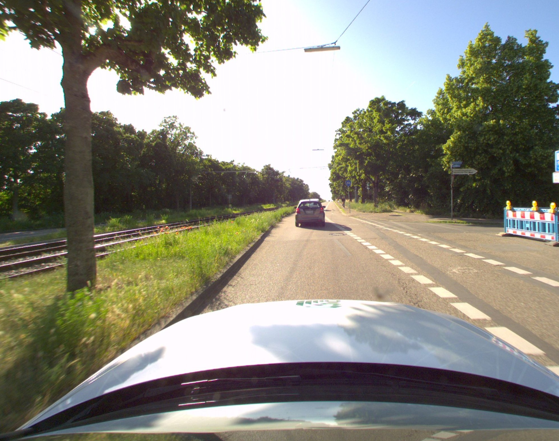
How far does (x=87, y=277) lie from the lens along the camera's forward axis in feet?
14.8

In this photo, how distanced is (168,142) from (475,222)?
42.7 meters

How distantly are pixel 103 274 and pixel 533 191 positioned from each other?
21287 mm

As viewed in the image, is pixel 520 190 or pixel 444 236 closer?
pixel 444 236

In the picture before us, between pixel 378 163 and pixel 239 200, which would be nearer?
pixel 378 163

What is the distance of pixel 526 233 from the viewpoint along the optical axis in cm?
871

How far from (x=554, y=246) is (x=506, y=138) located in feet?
38.0

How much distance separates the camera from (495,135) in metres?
15.2

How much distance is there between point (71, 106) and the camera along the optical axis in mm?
4248

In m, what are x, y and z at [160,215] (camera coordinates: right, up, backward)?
(-9.12, 0.51, -22.94)

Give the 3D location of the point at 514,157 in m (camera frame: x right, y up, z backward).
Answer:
(14.47, 3.77, -14.84)

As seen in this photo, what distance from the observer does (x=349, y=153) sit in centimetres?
2272

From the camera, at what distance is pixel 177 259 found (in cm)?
664

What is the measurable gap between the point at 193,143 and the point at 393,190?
3138 centimetres

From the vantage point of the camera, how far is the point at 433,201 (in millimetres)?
20591

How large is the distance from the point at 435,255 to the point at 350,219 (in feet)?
40.1

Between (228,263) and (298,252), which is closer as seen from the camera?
(228,263)

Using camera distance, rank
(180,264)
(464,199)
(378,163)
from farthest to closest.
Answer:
1. (378,163)
2. (464,199)
3. (180,264)

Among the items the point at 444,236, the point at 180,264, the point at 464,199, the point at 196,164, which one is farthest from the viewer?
the point at 196,164

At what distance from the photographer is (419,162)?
22999 mm

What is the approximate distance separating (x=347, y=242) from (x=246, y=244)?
338 cm

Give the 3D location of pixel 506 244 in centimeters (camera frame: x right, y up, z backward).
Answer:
(698, -76, -766)

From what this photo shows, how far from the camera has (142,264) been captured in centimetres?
609
